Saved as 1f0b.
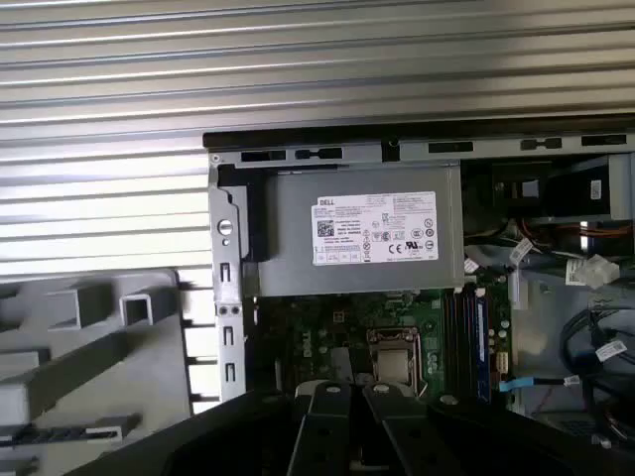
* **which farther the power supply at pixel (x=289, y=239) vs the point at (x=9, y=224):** The point at (x=9, y=224)
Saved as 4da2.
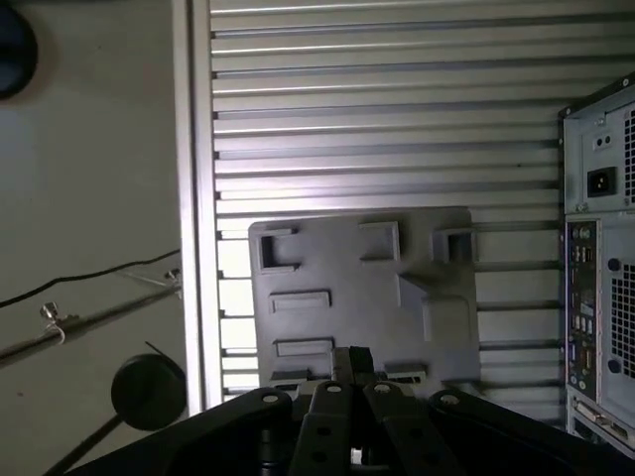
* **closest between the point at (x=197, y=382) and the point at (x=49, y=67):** The point at (x=197, y=382)
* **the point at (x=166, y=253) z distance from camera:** 1.199 m
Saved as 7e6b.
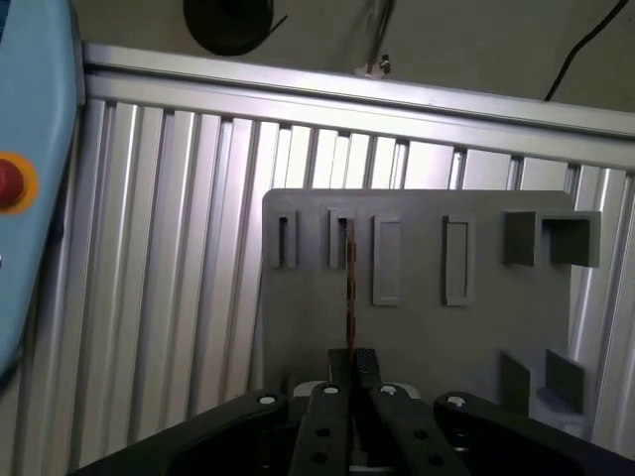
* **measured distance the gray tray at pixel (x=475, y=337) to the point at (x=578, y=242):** 0.087 m
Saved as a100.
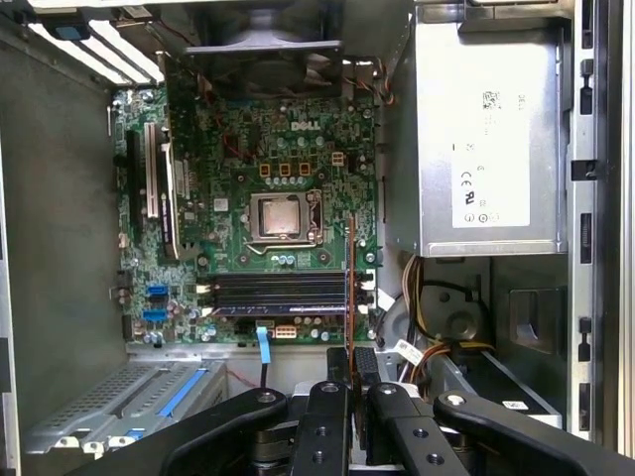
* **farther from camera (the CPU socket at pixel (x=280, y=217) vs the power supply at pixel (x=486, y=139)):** The CPU socket
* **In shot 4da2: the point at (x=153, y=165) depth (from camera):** 1.191 m
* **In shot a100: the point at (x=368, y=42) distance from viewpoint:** 0.274 m
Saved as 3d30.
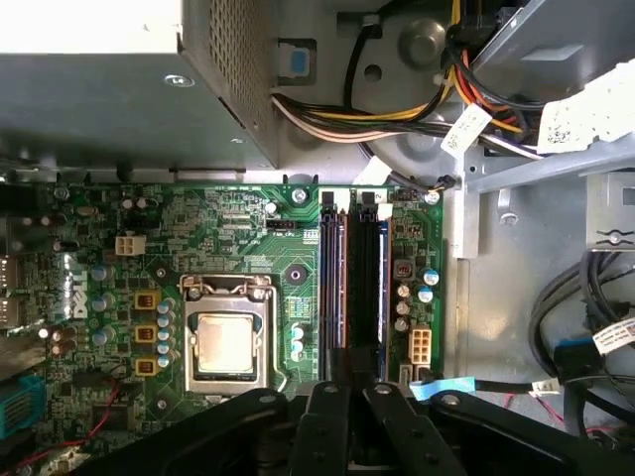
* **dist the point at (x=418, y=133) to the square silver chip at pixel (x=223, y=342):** 0.154 m
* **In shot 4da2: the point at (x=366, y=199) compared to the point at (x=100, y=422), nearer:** The point at (x=366, y=199)
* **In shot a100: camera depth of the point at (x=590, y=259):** 0.206 m
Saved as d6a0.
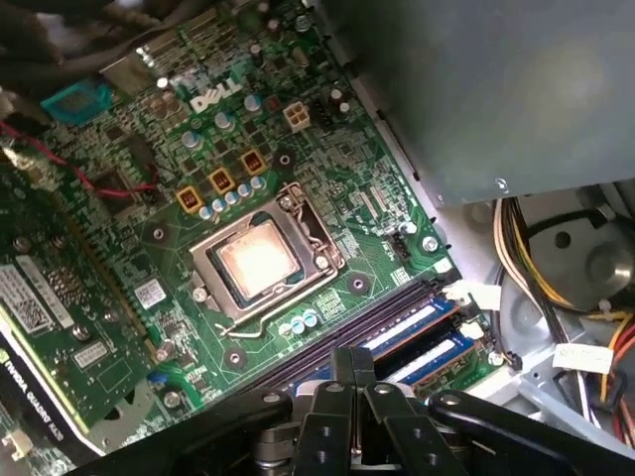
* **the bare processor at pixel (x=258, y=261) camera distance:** 0.198 m
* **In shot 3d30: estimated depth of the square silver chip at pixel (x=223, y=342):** 0.213 m
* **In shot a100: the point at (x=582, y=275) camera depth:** 0.207 m
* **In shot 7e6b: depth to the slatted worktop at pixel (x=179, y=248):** 0.267 m
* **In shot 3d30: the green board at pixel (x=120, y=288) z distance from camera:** 0.217 m
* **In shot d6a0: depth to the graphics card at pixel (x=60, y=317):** 0.147 m
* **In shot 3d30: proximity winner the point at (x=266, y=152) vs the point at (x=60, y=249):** The point at (x=266, y=152)
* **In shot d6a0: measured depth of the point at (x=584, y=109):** 0.091 m
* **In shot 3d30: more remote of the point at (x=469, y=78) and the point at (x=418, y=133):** The point at (x=418, y=133)
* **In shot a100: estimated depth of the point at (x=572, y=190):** 0.205 m
